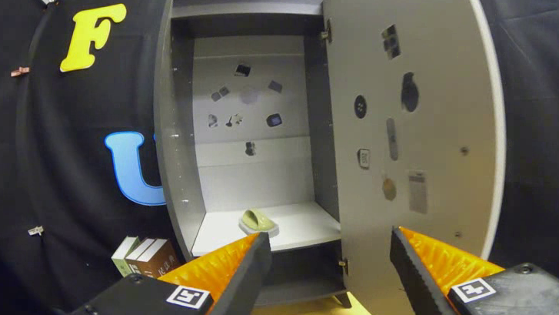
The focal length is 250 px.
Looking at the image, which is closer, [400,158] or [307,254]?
[400,158]

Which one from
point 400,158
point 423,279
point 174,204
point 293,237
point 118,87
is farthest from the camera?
point 118,87

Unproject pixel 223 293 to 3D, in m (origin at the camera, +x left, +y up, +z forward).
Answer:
(0.026, -0.065, 0.089)

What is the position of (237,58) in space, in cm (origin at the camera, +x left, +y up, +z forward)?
(13.6, 33.0, 69.7)

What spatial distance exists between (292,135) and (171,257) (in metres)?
0.550

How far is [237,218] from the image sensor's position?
0.674m

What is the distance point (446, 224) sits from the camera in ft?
0.671

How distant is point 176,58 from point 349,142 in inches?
16.08

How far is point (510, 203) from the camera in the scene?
661 mm

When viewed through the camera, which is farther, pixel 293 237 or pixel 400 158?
pixel 293 237

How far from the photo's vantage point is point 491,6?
1.772 ft

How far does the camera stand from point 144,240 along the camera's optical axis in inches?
22.86

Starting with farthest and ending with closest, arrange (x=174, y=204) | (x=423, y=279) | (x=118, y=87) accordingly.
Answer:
(x=118, y=87) > (x=174, y=204) > (x=423, y=279)

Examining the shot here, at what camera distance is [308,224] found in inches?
23.15

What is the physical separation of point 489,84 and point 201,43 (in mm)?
739

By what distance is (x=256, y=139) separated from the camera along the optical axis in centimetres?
74.9

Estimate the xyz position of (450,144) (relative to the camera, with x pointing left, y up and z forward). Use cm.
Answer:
(-15.5, 1.0, 19.2)

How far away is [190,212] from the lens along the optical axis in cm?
52.4

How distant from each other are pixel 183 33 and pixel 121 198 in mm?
604

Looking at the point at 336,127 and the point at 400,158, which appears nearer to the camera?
the point at 400,158

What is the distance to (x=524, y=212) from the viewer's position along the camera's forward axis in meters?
0.601

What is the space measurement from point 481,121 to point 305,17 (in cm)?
47.7

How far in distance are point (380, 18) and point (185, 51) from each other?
489 mm
